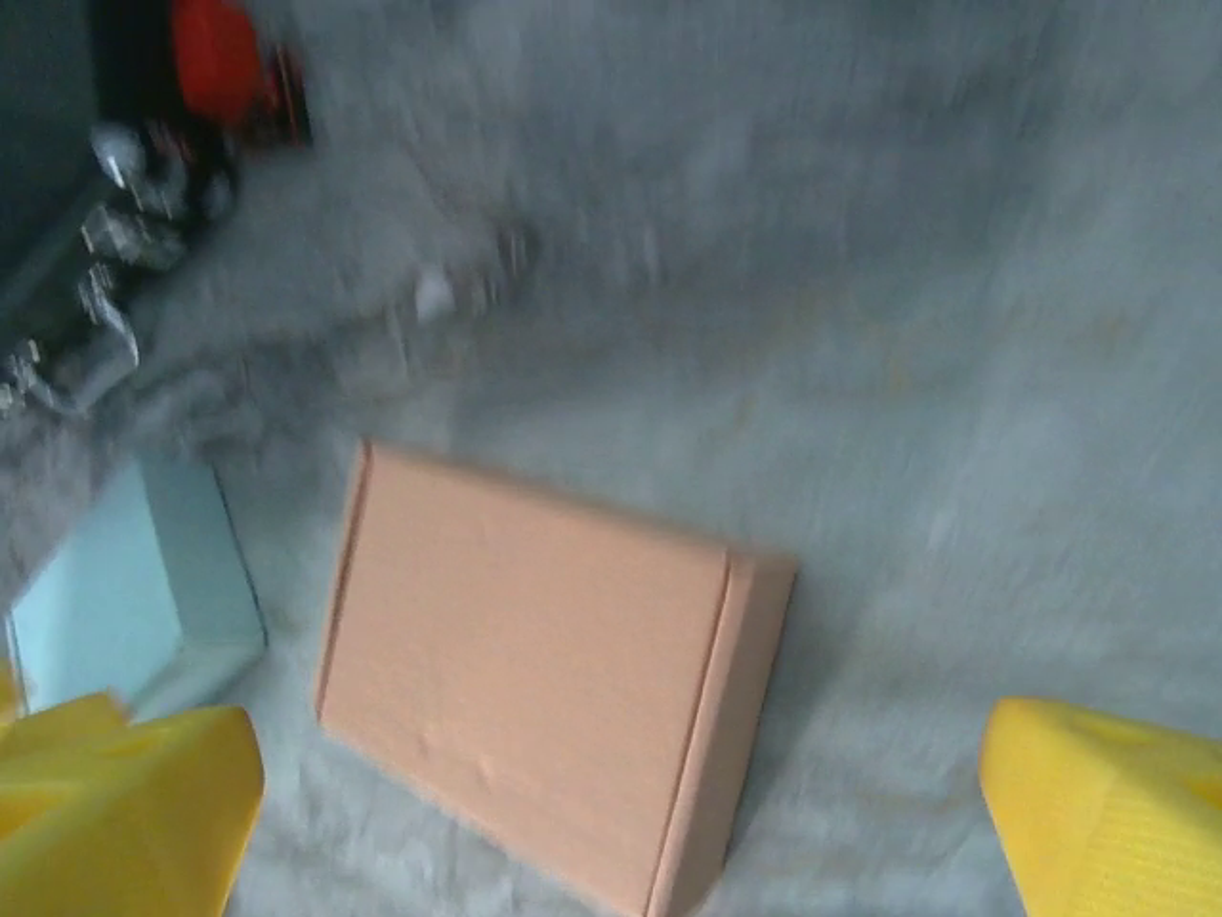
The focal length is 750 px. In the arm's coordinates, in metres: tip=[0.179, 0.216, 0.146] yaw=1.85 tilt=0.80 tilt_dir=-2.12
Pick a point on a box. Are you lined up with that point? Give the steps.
Box: at (548, 660)
Where the gripper would land if lowered straight down: (903, 628)
Error right in the picture ≈ -0.089 m
Error up in the picture ≈ -0.008 m
Picture right, in the arm's axes = (cos(yaw), sin(yaw)) = (cos(1.85), sin(1.85)) = (-0.276, 0.961)
Picture up, in the arm's axes = (-sin(yaw), cos(yaw)) = (-0.961, -0.276)
Move = error right * picture right + error up * picture up = -0.089 * (-0.276, 0.961) + (-0.008) * (-0.961, -0.276) = (0.032, -0.083) m
Goal = tip + move = (0.179, 0.216) + (0.032, -0.083) = (0.211, 0.133) m
Length of the move = sqrt(0.032^2 + (-0.083)^2) = 0.089 m
Lined up (within 0.02 m)? 0.089 >= 0.02, so no
